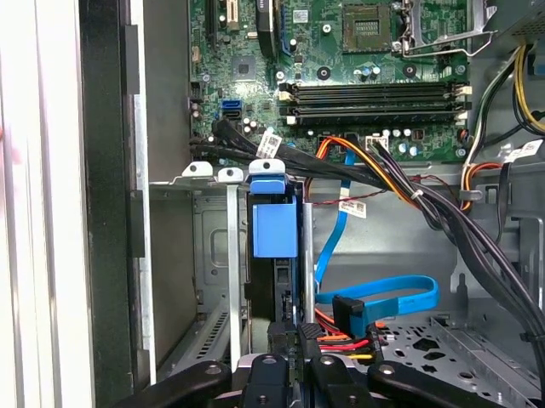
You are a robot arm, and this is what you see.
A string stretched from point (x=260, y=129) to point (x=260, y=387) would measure 24.2 centimeters.
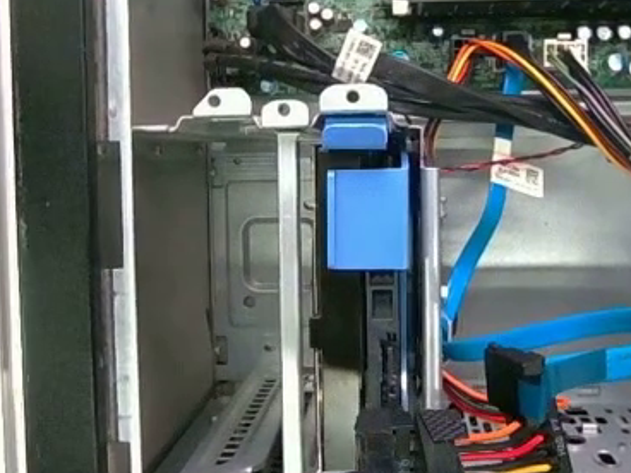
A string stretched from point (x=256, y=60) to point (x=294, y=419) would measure 14.2 centimeters.
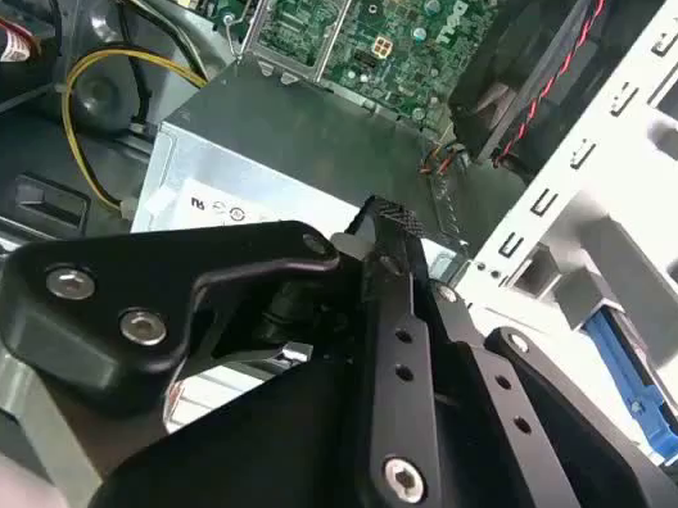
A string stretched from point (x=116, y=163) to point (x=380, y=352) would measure 31.3 centimeters.
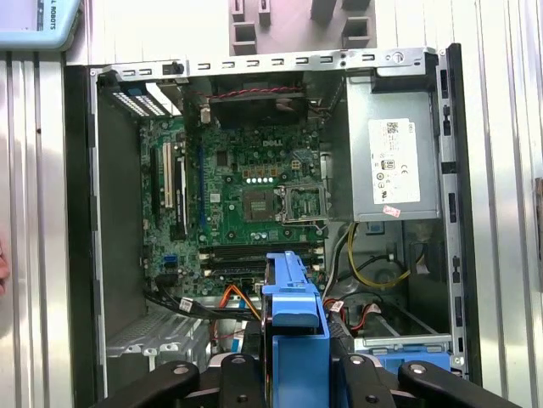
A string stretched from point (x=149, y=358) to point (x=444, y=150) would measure 33.1 centimeters.
